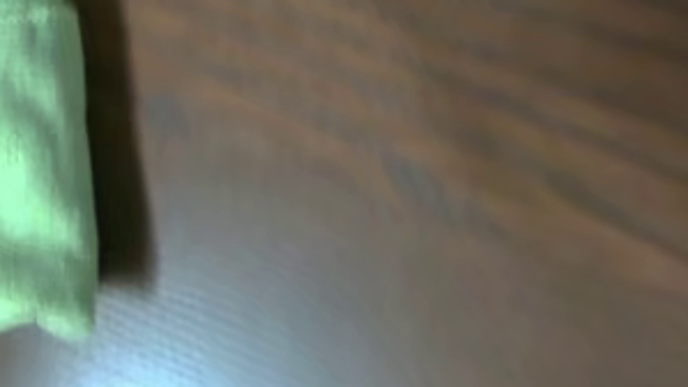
What's the camera depth reading for the surface at (323, 279)? Reply in plain English. The surface at (323, 279) lies at roughly 23.0 cm from the camera.
What is the depth value of the surface at (509, 118)? Reply in plain English. In camera coordinates, the surface at (509, 118) has a depth of 22.5 cm.
How far does the surface at (311, 118) lie from the point of view of this shot? Reply in plain English. The distance between the lens and the surface at (311, 118) is 23.1 cm.
how about the surface at (610, 369), is it farther than 10 cm from the camera Yep.
How far into the scene is the surface at (353, 284), counting from the camera? Reply in plain English. In this image, the depth of the surface at (353, 284) is roughly 22.9 cm.
If you measured straight from the surface at (353, 284) to the surface at (323, 176) with a ruler, what would you get? Reply in plain English. The surface at (323, 176) lies at a distance from the surface at (353, 284) of about 3.4 cm.
Estimate the distance that separates the surface at (323, 279) and the surface at (509, 118). Reply in plain English. Measured point to point, the surface at (323, 279) and the surface at (509, 118) are 7.1 cm apart.
